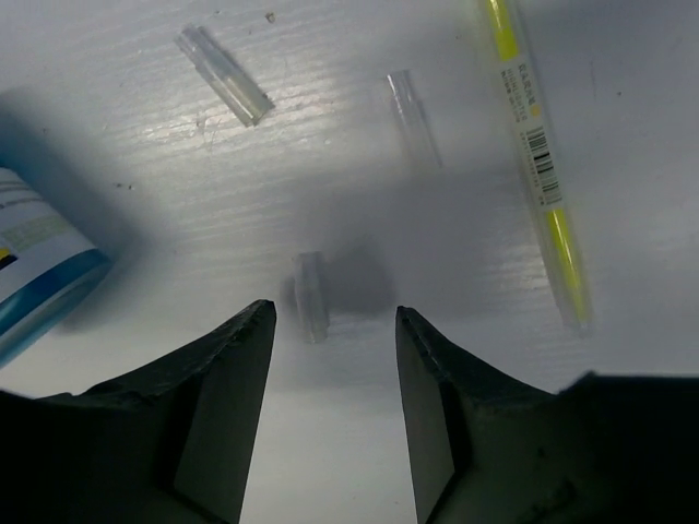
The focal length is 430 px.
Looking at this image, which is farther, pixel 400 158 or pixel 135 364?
pixel 135 364

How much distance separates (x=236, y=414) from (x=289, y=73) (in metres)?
0.102

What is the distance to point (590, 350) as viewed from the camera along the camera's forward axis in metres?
0.161

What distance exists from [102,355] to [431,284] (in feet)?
0.454

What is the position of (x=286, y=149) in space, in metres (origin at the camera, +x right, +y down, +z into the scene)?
(-0.021, -0.039, 0.143)

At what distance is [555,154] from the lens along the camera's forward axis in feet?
0.450

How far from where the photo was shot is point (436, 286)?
0.513ft

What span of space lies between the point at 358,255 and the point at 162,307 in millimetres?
80

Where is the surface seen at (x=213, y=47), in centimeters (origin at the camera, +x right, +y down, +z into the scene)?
(-4.3, -6.9, 13.3)

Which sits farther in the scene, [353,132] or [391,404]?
[391,404]

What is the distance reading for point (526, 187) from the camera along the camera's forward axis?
141 millimetres

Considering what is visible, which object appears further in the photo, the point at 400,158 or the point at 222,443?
the point at 400,158

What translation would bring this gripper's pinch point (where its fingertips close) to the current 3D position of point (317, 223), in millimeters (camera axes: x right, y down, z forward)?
(-5, -32, 2)

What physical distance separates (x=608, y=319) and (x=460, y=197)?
7.3cm

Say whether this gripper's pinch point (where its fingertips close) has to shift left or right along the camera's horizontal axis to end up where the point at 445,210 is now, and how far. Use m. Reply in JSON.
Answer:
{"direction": "right", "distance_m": 0.039}

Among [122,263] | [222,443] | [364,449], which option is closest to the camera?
[222,443]

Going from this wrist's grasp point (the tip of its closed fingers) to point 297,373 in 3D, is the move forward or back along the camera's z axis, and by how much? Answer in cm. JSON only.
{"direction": "forward", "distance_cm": 2.4}

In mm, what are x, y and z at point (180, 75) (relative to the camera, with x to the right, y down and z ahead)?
(-54, -61, 137)

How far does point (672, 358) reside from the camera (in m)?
0.160

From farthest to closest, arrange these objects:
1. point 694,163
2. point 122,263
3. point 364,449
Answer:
point 364,449 → point 122,263 → point 694,163

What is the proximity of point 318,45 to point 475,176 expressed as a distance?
6.5 cm

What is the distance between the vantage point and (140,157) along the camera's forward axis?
5.80 inches

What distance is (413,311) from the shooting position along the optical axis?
0.132m

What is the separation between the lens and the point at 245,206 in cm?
15.1

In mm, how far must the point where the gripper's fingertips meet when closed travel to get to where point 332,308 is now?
13

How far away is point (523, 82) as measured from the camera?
12.8cm

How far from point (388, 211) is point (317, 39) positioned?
5.8 cm
